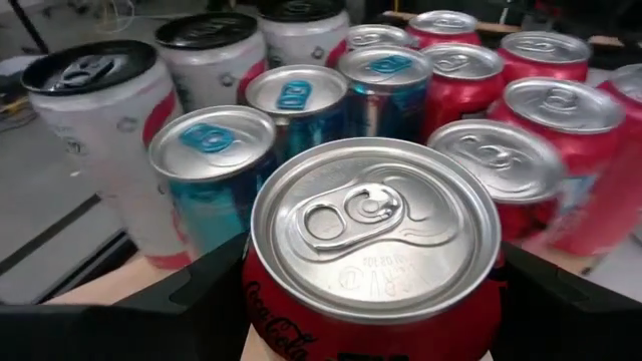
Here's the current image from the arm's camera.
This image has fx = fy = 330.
> Does the point at x=62, y=102 lie farther from the camera than the point at x=35, y=179?
No
> does the camera sit more than 100mm from the point at x=488, y=229
No
> Give me the range from the camera to the point at x=440, y=321. Reply in plain English.
The depth at the point at x=440, y=321 is 64mm.
> Can you tell me whether the point at x=564, y=94 or the point at x=43, y=36 is closer to the camera? Reply in plain English.
Between the point at x=43, y=36 and the point at x=564, y=94, the nearer to the camera turns out to be the point at x=564, y=94.
